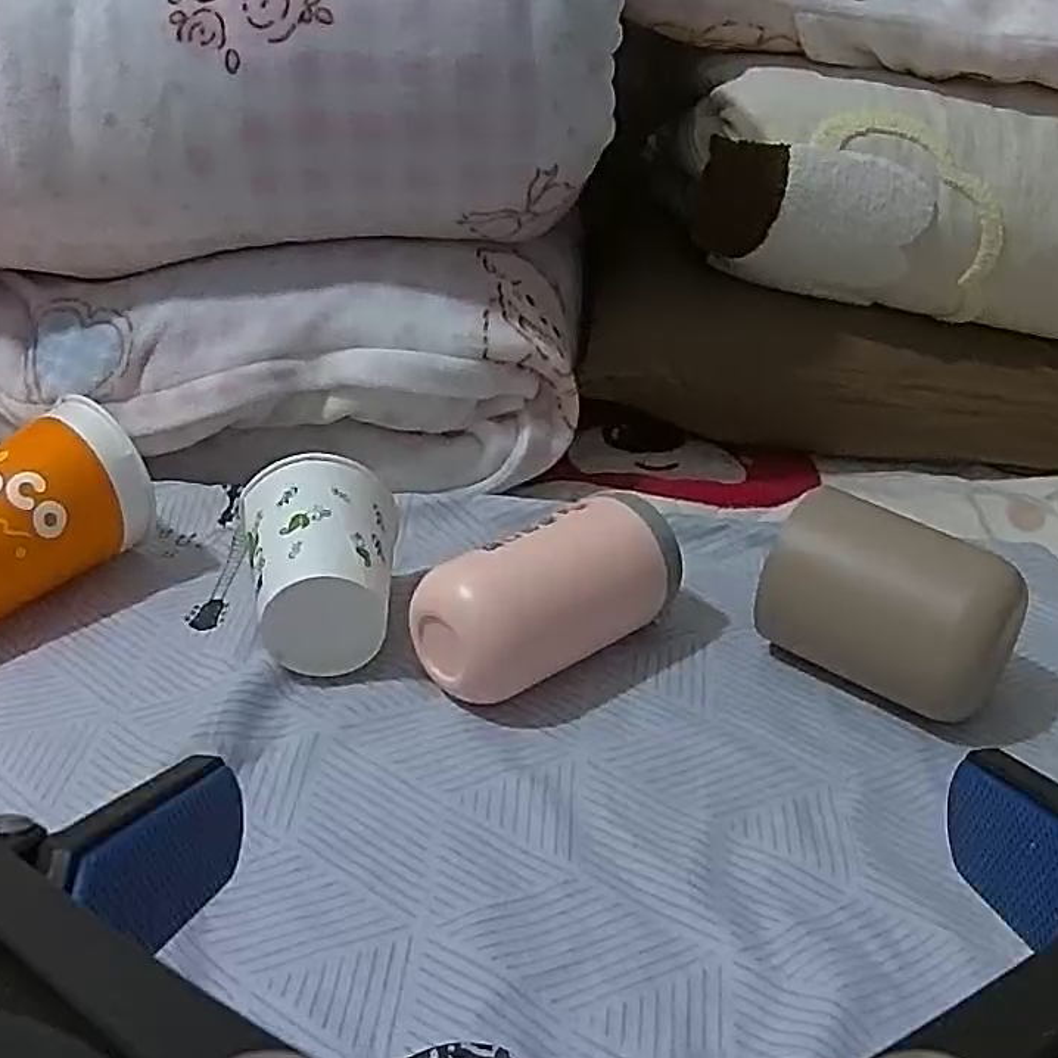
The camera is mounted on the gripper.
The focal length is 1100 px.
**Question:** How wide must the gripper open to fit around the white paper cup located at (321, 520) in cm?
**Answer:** 5.8 cm

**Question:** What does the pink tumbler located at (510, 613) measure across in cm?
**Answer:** 5.6 cm

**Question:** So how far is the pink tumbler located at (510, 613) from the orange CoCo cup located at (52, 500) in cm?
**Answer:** 20.7 cm

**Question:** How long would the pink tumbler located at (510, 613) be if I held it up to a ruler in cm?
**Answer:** 11.8 cm

